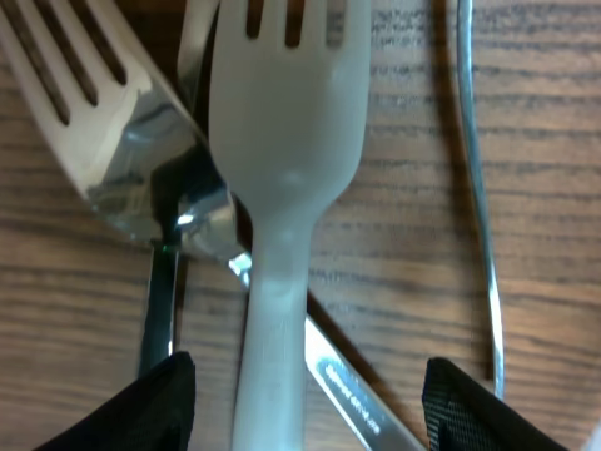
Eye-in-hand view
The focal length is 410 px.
(1) Under 2 in from the camera, point (590,357)?
Solution: no
(2) How far does the camera sit from point (208,41)? Answer in a sentence.
Solution: As far as I can tell, point (208,41) is 3.2 in from the camera.
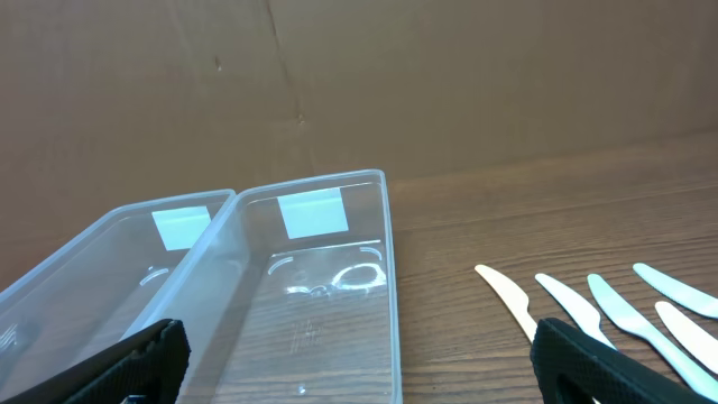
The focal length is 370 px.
(3) Under 7.5 in from the camera, point (173,317)?
Solution: no
(4) How far does the camera sit from point (405,196)? Answer in a sentence.
Solution: As far as I can tell, point (405,196) is 22.8 in from the camera.
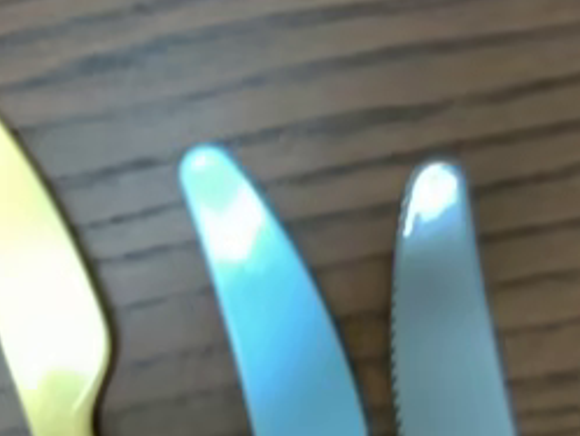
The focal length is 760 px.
(5) Under 10 in from the camera, point (243,416)?
Solution: yes
(6) How far does the camera sit from point (483,378)? Answer in a sentence.
Solution: As far as I can tell, point (483,378) is 6.4 in from the camera.
